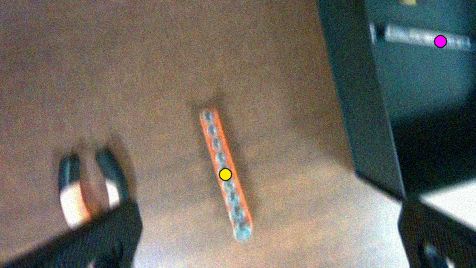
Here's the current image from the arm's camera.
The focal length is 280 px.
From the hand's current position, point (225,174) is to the left.
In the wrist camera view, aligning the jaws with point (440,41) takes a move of 0.166 m right and 0.020 m up.
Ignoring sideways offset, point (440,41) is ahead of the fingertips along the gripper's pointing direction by 0.202 m.
